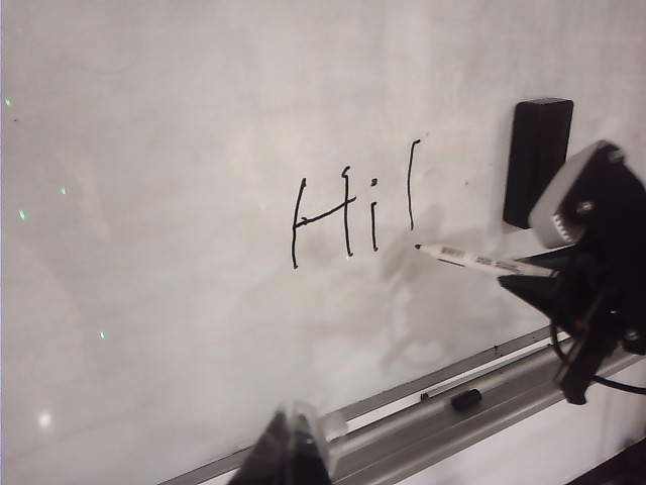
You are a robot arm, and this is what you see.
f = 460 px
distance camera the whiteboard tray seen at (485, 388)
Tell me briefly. Close to 54.0 centimetres.
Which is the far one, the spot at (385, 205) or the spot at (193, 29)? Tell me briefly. The spot at (385, 205) sits farther back.
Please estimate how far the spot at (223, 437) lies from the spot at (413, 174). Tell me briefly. I get 29.5 centimetres.
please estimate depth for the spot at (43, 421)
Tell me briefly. It's about 34.2 centimetres away.
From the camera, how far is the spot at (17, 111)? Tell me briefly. Somewhere near 26.6 centimetres.
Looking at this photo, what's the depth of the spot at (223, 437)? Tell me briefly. Estimated at 42.2 centimetres.
